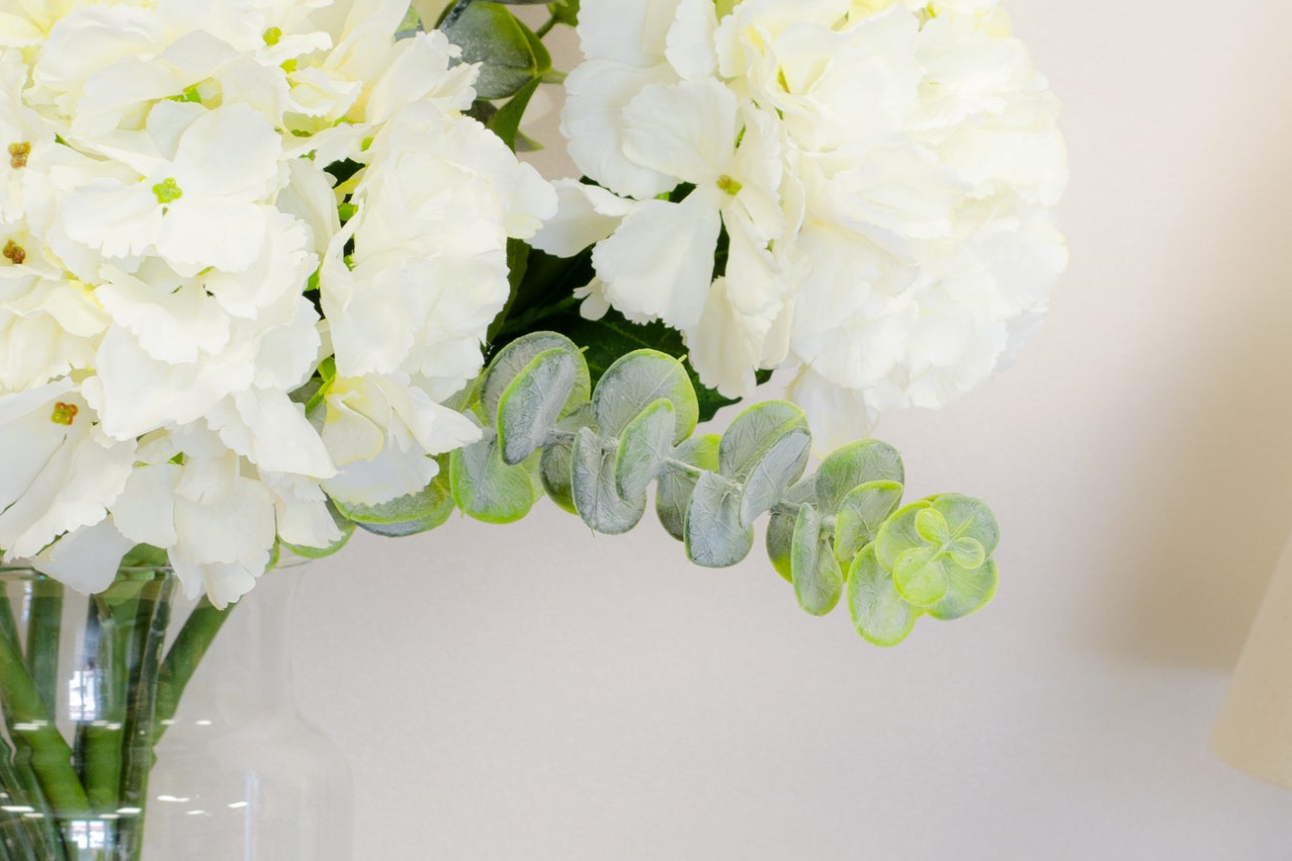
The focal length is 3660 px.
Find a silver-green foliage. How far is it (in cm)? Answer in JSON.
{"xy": [710, 486], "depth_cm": 82.4}
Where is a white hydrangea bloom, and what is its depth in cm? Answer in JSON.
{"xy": [163, 225], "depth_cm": 78.7}
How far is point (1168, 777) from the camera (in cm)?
110.8
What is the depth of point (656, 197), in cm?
85.6
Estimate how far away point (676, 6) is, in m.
0.846
